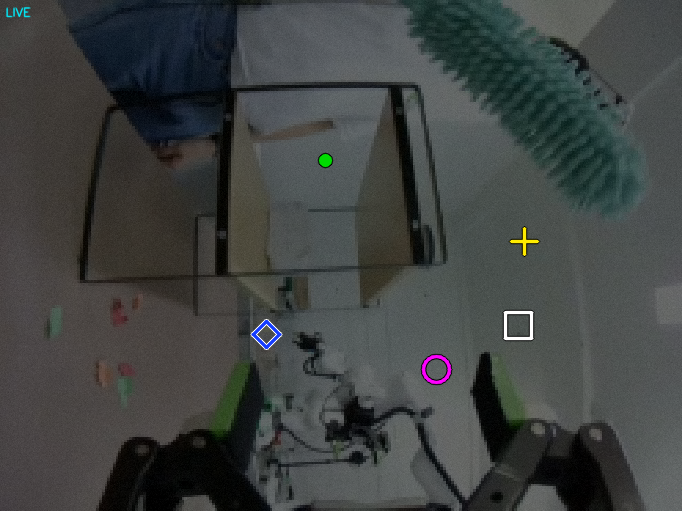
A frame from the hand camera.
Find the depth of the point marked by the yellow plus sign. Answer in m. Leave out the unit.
2.73

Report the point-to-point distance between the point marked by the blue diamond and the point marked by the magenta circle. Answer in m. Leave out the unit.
2.15

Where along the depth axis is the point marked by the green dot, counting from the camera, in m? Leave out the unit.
2.41

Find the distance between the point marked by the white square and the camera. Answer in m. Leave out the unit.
2.84

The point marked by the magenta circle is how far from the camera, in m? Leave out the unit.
3.67

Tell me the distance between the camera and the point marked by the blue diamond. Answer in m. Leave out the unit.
2.16

